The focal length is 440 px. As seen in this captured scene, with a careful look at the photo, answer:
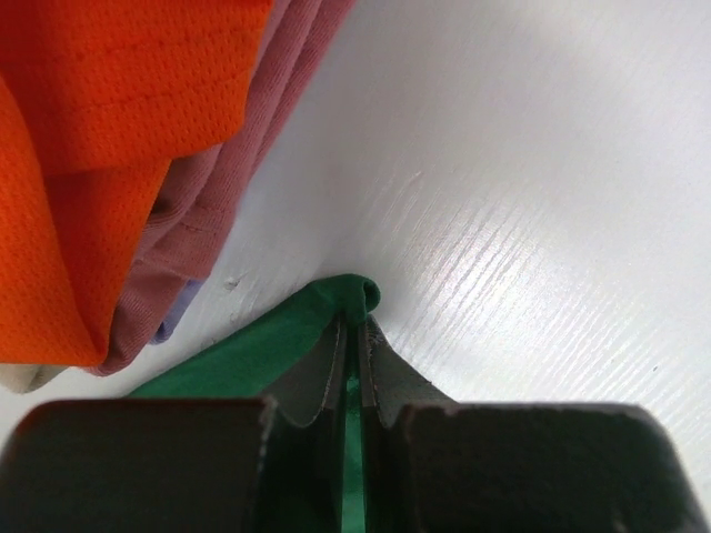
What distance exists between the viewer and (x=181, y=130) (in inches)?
2.57

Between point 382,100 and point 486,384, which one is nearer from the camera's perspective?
point 382,100

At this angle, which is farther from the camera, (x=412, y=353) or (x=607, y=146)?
(x=412, y=353)

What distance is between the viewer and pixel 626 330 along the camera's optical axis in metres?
0.148

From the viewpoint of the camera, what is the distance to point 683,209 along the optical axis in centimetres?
13.2

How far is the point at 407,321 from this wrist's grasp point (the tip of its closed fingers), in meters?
0.024

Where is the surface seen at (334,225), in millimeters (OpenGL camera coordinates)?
(-3, 15, -140)

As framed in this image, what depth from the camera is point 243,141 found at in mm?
101

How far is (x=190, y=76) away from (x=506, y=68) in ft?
0.315

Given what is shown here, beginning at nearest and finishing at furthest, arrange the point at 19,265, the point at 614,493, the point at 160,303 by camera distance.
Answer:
1. the point at 614,493
2. the point at 19,265
3. the point at 160,303

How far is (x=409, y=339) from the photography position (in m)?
0.153

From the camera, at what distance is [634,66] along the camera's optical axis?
119 mm

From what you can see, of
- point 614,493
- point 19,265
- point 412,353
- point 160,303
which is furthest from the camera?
point 412,353

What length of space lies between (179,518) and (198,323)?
134 millimetres

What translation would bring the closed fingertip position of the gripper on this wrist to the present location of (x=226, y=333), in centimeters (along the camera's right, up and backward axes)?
(-4.1, -0.5, -0.5)

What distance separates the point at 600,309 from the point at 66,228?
0.156 m

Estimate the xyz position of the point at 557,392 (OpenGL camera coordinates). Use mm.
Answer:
(80, -45, -158)

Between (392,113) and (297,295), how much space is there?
0.067 m

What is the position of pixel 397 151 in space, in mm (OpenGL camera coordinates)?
(16, 37, -131)

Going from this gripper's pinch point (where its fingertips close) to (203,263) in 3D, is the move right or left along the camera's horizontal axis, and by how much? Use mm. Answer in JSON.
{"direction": "left", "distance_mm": 34}

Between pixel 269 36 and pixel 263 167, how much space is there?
0.048 metres

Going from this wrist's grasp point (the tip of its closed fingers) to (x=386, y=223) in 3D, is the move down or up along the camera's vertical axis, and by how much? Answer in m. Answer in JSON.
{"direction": "up", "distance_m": 0.033}

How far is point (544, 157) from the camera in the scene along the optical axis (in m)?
0.129

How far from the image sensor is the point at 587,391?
157mm

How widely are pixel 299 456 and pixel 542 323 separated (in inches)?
5.07

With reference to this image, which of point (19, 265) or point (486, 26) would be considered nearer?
point (19, 265)

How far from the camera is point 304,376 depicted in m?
0.088
